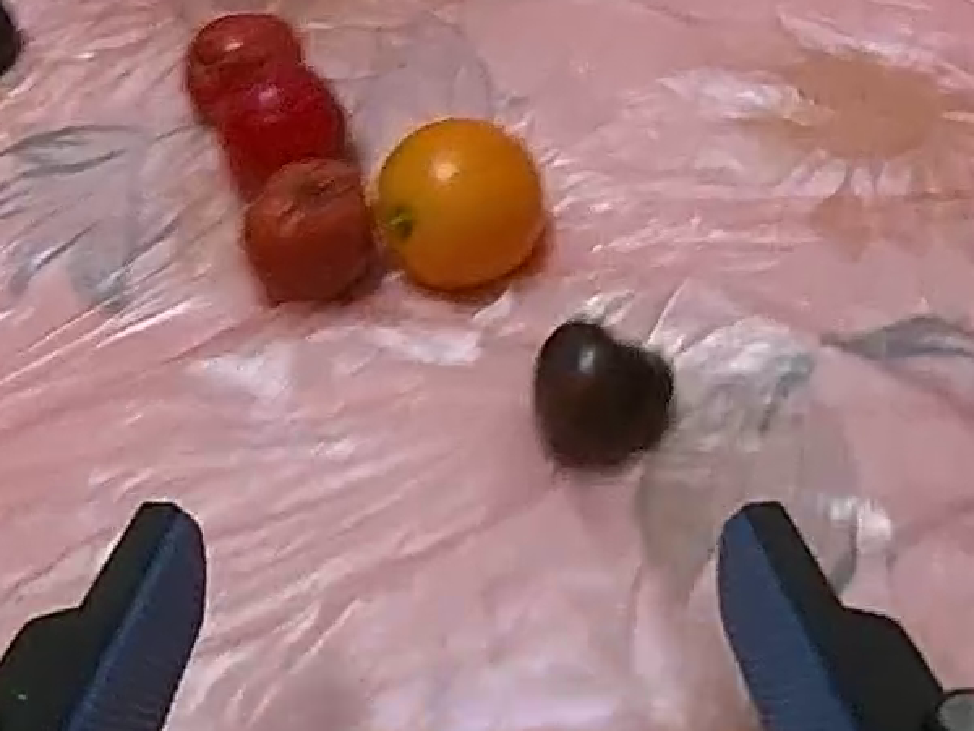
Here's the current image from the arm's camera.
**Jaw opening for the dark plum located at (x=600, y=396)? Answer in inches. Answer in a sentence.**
From the image, the width of the dark plum located at (x=600, y=396) is estimated at 1.1 in.

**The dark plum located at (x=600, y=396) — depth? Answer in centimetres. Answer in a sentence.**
The camera is separated from the dark plum located at (x=600, y=396) by 18.4 cm.

